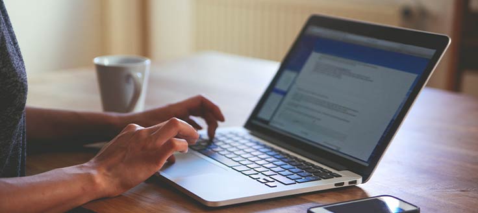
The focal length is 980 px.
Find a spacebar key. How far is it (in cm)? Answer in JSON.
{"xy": [219, 158], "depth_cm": 128.6}
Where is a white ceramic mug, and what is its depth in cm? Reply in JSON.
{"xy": [122, 82], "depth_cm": 150.3}
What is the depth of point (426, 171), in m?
1.296
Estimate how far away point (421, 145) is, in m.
1.431
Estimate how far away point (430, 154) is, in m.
1.379
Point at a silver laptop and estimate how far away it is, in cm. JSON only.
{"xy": [315, 114], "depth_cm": 135.2}
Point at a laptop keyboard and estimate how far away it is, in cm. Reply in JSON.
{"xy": [260, 160], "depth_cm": 127.2}
